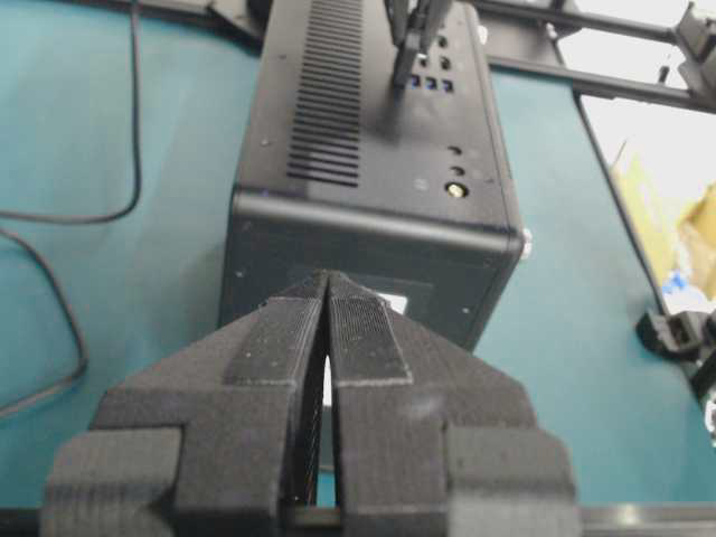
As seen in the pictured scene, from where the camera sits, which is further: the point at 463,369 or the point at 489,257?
the point at 489,257

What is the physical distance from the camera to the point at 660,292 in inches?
23.10

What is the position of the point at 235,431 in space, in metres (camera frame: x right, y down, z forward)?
(-0.012, 0.019, 0.081)

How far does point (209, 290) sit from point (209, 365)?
39.9 centimetres

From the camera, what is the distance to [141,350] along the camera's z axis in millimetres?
443

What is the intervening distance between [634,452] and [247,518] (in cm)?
45.4

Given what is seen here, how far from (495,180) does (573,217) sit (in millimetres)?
355

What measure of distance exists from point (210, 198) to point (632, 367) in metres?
0.34

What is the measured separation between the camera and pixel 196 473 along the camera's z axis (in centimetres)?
7.6

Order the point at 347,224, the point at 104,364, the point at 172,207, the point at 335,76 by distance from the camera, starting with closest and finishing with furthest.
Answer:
the point at 347,224 → the point at 335,76 → the point at 104,364 → the point at 172,207

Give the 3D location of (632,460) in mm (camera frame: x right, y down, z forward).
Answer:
(188, 128, 462)

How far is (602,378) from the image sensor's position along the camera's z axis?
50.7 centimetres

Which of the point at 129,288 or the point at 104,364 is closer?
the point at 104,364

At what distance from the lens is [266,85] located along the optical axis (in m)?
0.33

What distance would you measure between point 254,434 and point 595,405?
454 mm

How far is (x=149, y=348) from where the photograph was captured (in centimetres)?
44.6

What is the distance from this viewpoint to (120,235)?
508 millimetres

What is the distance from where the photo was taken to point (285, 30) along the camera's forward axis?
1.200 ft

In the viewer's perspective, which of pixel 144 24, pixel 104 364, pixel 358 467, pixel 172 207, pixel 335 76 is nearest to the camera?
pixel 358 467

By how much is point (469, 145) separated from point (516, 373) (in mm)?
224

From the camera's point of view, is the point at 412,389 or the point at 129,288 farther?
the point at 129,288

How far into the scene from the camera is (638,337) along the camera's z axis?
544 mm

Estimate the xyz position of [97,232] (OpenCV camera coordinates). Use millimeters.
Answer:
(-175, -23, 506)
